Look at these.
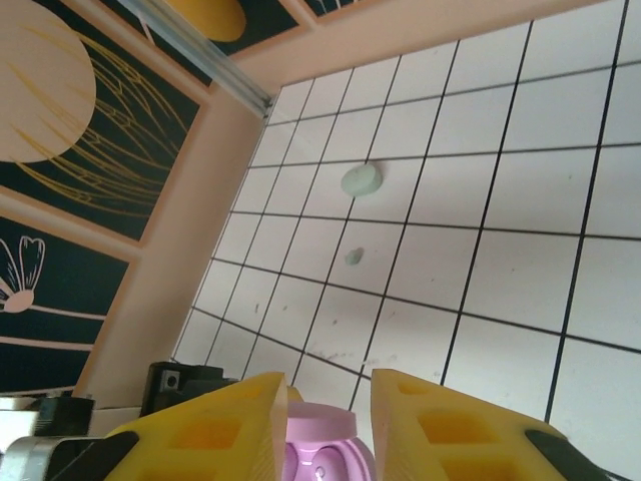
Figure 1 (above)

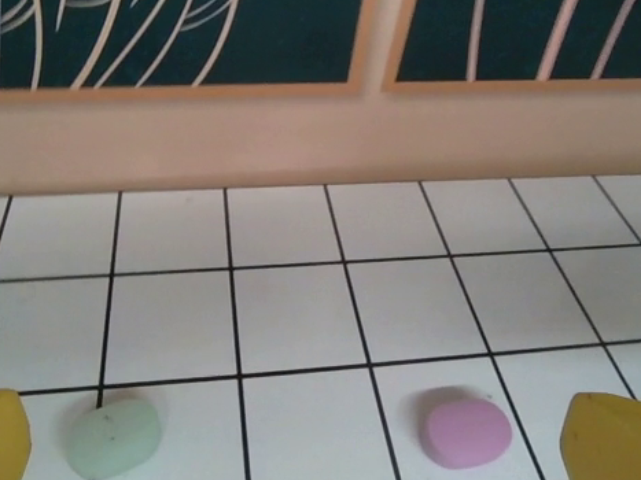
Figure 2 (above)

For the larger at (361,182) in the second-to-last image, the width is 63 millimetres.
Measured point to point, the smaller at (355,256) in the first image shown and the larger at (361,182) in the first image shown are 108 millimetres apart.
